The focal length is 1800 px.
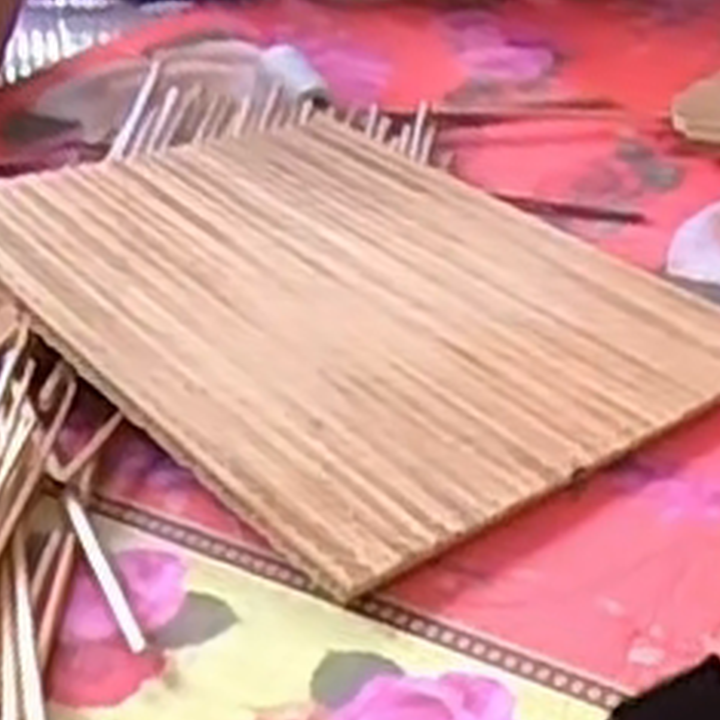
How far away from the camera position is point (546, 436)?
1.179m

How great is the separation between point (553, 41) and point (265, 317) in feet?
2.149

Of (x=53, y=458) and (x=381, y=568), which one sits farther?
(x=53, y=458)

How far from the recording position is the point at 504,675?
1005 mm

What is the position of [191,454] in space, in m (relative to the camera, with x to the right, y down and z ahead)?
(-0.107, 0.060, 1.140)

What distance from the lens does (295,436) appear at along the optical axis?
1144mm

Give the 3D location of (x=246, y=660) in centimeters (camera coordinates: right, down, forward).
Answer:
(-6.4, 16.9, 101.1)

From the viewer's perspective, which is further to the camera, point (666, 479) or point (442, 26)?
point (442, 26)

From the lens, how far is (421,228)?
1376 mm

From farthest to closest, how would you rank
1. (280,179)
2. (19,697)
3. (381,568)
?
(280,179), (381,568), (19,697)

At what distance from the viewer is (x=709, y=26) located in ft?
5.806

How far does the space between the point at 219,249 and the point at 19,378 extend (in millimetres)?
181

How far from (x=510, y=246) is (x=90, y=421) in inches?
14.09

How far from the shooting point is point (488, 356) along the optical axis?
124.0 centimetres

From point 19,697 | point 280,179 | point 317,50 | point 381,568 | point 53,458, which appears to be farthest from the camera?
point 317,50

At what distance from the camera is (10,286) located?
1.233 metres

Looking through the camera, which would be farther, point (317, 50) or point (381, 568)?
point (317, 50)

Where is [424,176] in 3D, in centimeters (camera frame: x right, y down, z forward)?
(5.1, -14.7, 144.5)

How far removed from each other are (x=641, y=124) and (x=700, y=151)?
72 millimetres

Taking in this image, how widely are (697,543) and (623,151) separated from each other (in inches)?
21.15

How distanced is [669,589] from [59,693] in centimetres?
36.7

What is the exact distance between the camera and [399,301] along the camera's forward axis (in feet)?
4.184

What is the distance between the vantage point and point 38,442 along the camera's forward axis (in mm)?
1209
